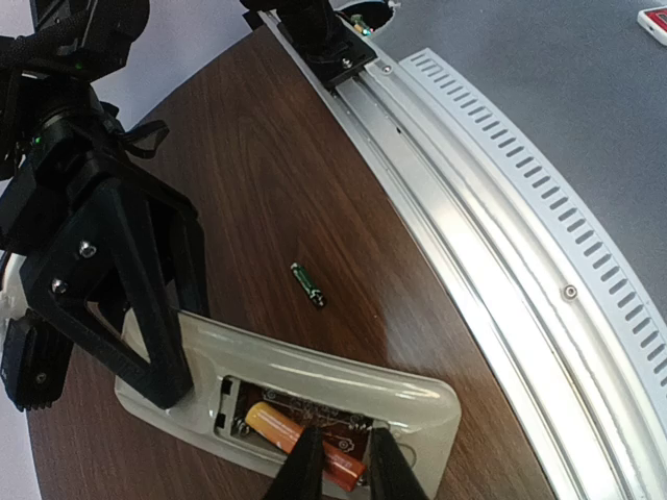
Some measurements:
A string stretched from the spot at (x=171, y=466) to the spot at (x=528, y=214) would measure 39 centimetres.
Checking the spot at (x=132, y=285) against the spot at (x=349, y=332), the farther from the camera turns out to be the spot at (x=349, y=332).
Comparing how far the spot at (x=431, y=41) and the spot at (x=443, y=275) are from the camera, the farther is the spot at (x=431, y=41).
